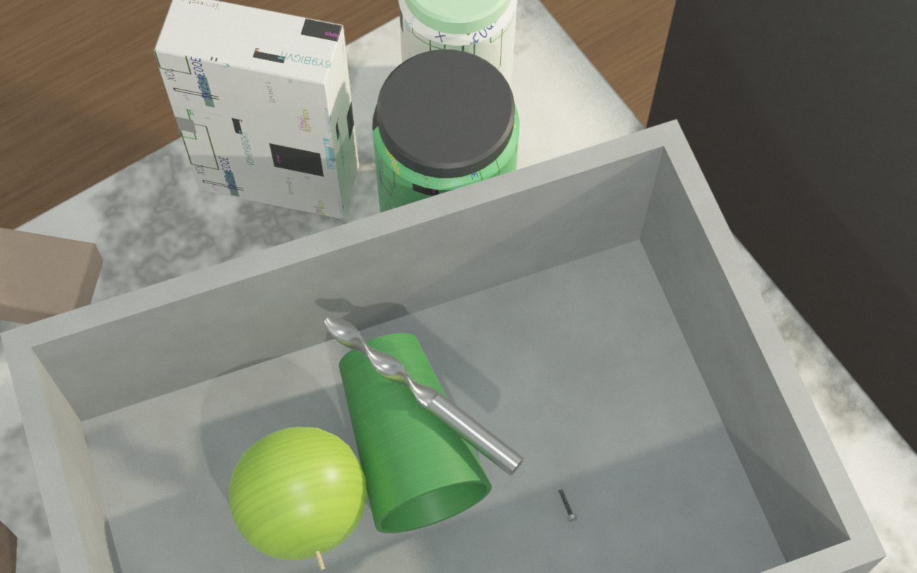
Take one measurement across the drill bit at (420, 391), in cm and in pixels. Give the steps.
Actual size: about 13.2 cm
Opposite edges: (327, 319), (518, 467)
Size in the image = sqrt((518 - 327)^2 + (467 - 319)^2) = 242 px
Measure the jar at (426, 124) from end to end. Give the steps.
Actual size: about 8.1 cm
Opposite edges: (373, 141), (513, 97)
Size in the image = sqrt((513 - 373)^2 + (141 - 97)^2) = 147 px
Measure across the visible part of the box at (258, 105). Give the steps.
Actual size: about 11.3 cm
Opposite edges: (165, 87), (353, 124)
Size in the image = sqrt((353 - 165)^2 + (124 - 87)^2) = 192 px
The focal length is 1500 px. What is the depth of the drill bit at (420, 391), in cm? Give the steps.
Depth = focal length * actual size / size in the image = 1500 * 13.2 / 242 = 81.8 cm
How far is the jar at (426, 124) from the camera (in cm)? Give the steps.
Depth = focal length * actual size / size in the image = 1500 * 8.1 / 147 = 82.7 cm
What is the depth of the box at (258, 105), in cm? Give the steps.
Depth = focal length * actual size / size in the image = 1500 * 11.3 / 192 = 88.3 cm
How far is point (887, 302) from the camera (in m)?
1.225
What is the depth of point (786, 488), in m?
0.806
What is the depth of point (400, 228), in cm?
80.3
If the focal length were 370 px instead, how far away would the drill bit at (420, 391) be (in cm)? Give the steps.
Depth = focal length * actual size / size in the image = 370 * 13.2 / 242 = 20.2 cm
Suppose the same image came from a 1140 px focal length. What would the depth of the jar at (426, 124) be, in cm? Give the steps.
Depth = focal length * actual size / size in the image = 1140 * 8.1 / 147 = 62.8 cm
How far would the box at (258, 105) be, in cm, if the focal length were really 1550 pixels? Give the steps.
Depth = focal length * actual size / size in the image = 1550 * 11.3 / 192 = 91.2 cm
